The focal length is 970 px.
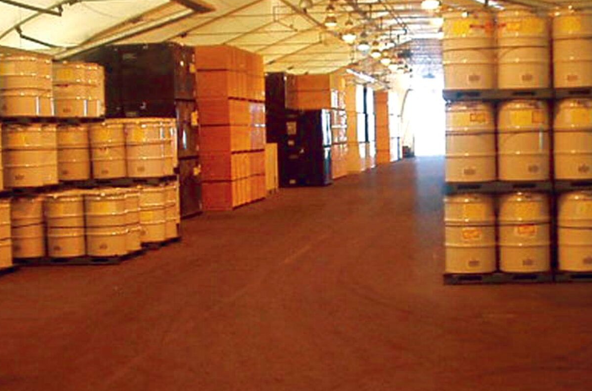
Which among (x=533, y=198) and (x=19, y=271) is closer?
(x=533, y=198)

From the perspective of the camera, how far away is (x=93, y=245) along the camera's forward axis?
530 inches

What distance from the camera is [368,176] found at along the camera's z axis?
3457 cm

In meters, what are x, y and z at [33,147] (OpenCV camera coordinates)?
(-3.56, -0.65, 13.34)

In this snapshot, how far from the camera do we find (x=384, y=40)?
39.5 m

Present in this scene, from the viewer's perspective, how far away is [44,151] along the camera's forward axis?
13.5m

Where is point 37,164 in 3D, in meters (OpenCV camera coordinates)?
(-3.52, -0.43, 13.39)

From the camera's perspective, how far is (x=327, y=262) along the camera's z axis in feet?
41.9

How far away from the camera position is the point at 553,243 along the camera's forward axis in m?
10.6

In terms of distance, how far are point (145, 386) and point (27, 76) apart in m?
7.31

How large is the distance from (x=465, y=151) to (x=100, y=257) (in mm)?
5613

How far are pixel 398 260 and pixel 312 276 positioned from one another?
5.18 ft

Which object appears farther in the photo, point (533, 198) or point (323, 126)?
point (323, 126)

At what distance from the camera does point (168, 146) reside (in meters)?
15.3

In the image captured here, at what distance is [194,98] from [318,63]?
2965cm

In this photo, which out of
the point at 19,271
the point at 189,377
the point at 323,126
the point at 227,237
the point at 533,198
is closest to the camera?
the point at 189,377

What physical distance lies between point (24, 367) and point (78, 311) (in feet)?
7.65

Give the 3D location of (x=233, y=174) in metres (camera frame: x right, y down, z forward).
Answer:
(-1.38, -0.47, 21.58)

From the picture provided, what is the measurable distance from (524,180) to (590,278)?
50.4 inches

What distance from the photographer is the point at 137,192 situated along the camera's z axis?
46.6ft

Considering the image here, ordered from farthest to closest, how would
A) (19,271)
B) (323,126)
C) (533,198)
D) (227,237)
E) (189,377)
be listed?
(323,126)
(227,237)
(19,271)
(533,198)
(189,377)

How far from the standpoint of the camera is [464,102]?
34.3 ft

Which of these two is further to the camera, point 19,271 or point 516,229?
point 19,271
